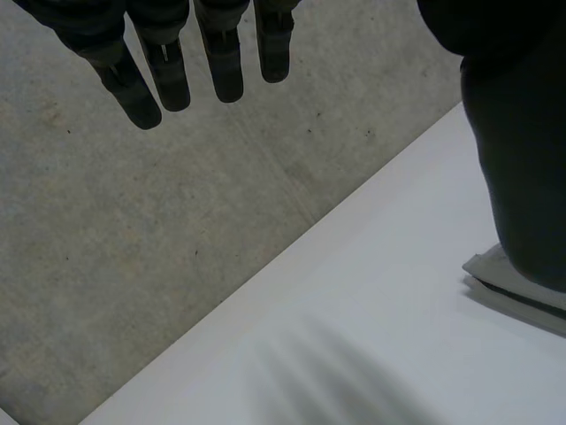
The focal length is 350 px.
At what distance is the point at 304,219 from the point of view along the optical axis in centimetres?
67.9

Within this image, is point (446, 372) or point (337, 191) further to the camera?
point (337, 191)

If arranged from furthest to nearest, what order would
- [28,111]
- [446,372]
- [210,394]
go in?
[28,111] > [210,394] > [446,372]

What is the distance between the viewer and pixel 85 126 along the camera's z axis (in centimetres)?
54.1

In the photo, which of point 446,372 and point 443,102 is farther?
point 443,102

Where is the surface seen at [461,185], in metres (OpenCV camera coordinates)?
(0.237, -0.040, 0.462)

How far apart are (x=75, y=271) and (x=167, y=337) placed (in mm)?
185

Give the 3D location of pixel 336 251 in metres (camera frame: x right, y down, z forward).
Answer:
(0.079, 0.053, 0.522)

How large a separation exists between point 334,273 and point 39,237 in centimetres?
44.9

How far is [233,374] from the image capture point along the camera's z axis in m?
0.413

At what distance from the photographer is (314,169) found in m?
0.682

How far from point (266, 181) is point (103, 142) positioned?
0.280 metres

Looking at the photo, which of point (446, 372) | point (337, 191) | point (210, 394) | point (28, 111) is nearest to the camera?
point (446, 372)

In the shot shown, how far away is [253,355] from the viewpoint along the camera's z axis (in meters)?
0.419

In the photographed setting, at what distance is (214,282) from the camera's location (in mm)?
622

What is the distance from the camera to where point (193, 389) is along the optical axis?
43.8 cm

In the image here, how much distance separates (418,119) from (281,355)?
61.0 centimetres

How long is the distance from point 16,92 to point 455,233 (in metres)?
0.628

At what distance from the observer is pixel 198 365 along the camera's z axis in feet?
1.580

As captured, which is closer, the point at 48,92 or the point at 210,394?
the point at 210,394

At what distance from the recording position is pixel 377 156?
73.2 cm

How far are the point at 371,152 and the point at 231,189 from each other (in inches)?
12.15

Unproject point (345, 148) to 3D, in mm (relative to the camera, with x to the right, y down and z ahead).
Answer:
(125, -136, 705)
